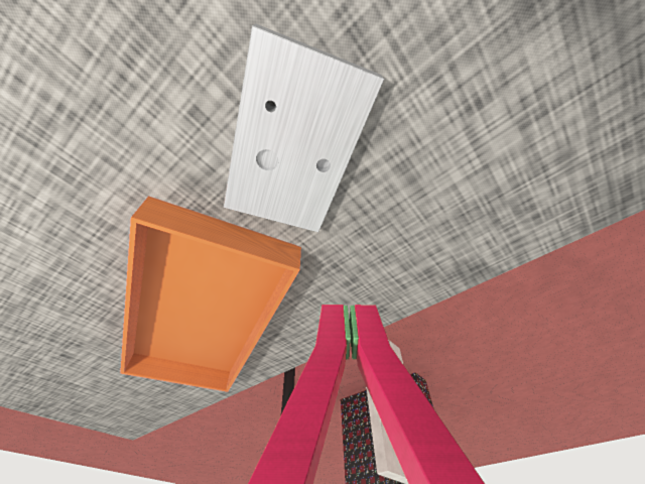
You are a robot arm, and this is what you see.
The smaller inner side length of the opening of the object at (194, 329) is 13 cm.
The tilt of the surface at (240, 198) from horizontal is 0°.
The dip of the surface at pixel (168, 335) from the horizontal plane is 0°.
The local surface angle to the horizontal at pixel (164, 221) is 89°.
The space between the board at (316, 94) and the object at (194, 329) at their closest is 2 cm.
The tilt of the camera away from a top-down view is 40°.
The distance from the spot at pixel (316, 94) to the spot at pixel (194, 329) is 30 cm.
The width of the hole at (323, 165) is 1 cm.
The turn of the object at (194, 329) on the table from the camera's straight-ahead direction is 26°.
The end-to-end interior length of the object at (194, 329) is 25 cm.
